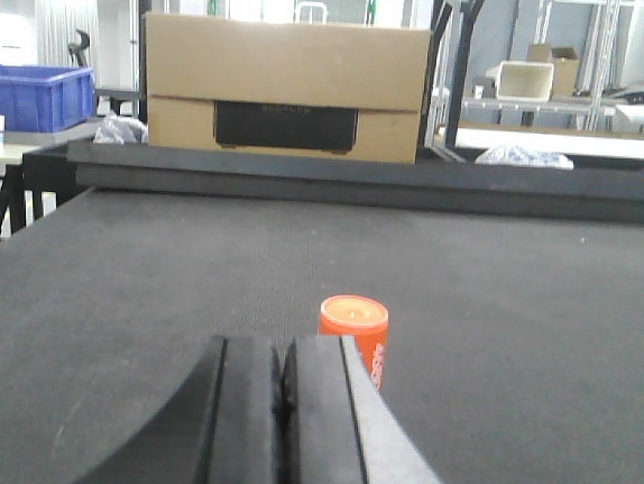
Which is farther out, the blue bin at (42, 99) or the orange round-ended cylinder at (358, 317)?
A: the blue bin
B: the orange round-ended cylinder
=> A
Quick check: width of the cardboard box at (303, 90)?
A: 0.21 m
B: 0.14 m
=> A
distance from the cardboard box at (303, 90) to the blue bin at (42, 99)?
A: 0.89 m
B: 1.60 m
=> A
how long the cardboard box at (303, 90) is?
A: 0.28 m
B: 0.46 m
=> B
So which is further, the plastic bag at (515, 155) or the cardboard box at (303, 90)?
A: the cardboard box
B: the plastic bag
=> B
